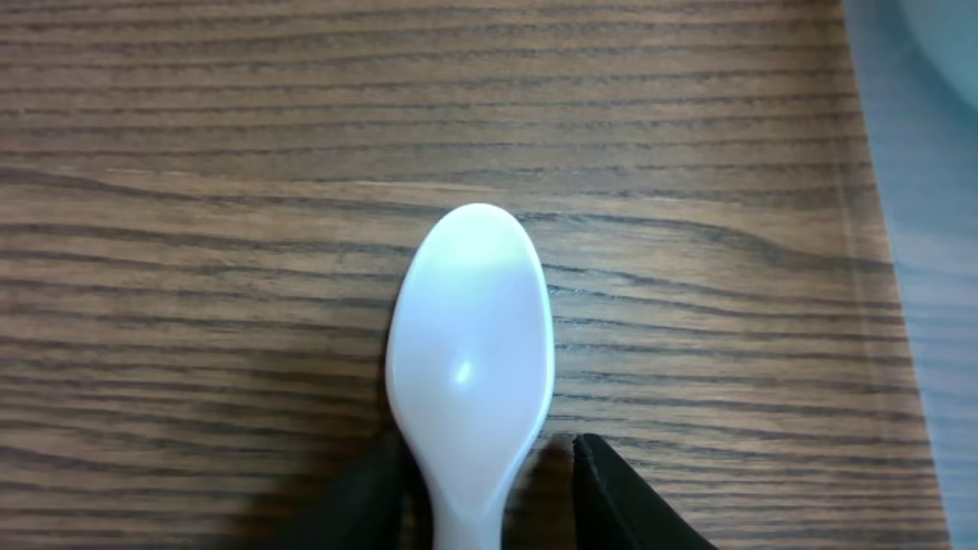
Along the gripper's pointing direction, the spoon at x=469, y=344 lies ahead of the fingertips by 1.4 cm.
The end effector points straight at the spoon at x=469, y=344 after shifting 0.3 cm left and 1.6 cm up.
